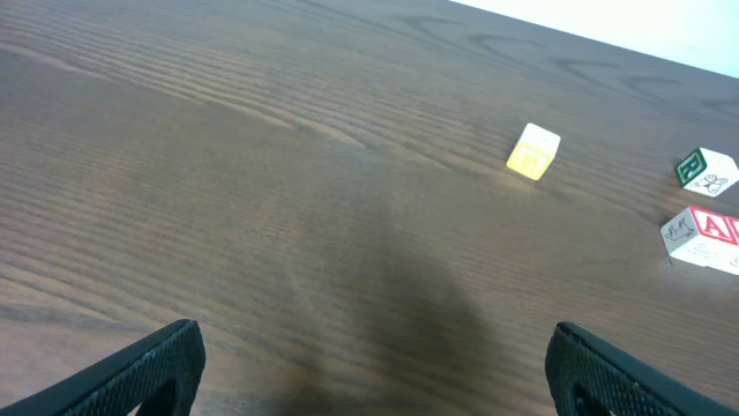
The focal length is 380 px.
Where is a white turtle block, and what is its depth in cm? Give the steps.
Pixel: (699, 237)
Edges: (692, 263), (706, 210)
Apparent size = √((706 - 692)² + (263 - 210)²) = 55 px
Real size ≈ 4.2 cm
Depth = focal length · real size / apparent size = 380 · 4.2 / 55 = 29.0 cm
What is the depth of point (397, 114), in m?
0.345
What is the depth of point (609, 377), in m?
0.071
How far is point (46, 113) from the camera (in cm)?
27.6
